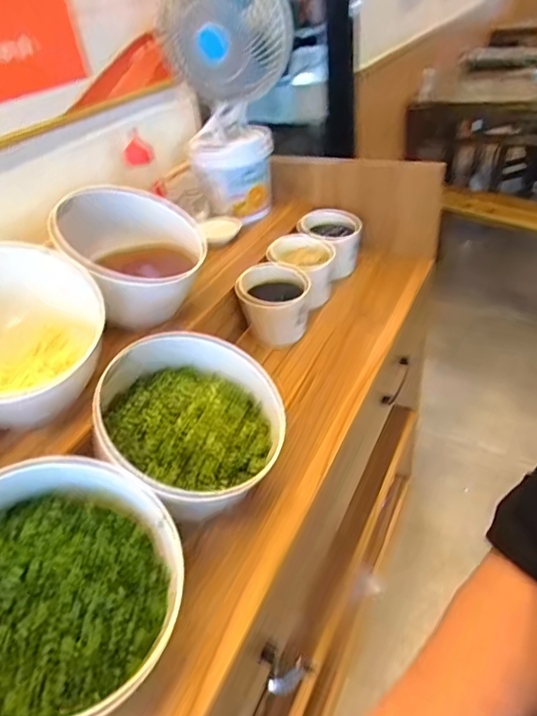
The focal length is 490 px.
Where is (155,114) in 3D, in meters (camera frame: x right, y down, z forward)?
(-0.222, -0.480, 0.973)

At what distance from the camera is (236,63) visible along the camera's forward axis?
0.779m

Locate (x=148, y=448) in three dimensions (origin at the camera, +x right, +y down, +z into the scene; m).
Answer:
(-0.134, 0.101, 0.552)

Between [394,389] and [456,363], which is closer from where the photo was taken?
[394,389]

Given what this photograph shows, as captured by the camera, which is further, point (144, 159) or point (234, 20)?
point (144, 159)

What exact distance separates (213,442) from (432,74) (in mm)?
2490

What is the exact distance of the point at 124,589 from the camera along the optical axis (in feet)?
1.450

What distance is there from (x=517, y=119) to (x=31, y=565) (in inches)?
96.68

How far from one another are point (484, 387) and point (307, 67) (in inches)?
55.71

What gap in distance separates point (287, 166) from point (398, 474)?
92.2 cm

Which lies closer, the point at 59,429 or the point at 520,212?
the point at 59,429

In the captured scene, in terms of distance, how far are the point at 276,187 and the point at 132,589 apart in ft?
2.801

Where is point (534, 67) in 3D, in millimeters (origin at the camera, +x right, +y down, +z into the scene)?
(1109, -1211, 2060)

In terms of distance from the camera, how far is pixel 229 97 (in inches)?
34.96

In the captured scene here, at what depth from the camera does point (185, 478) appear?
0.544m

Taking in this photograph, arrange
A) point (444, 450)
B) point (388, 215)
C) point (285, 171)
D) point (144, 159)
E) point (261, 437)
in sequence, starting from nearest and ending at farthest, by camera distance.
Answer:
point (261, 437) → point (144, 159) → point (285, 171) → point (388, 215) → point (444, 450)

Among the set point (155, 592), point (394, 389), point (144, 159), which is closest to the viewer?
point (155, 592)

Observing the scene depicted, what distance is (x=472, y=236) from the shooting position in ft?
6.869

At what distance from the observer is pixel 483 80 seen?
221.8 centimetres

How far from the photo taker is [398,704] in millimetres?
249

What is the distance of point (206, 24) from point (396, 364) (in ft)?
2.089

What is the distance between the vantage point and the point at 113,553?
1.512 feet

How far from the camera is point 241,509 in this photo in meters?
0.572
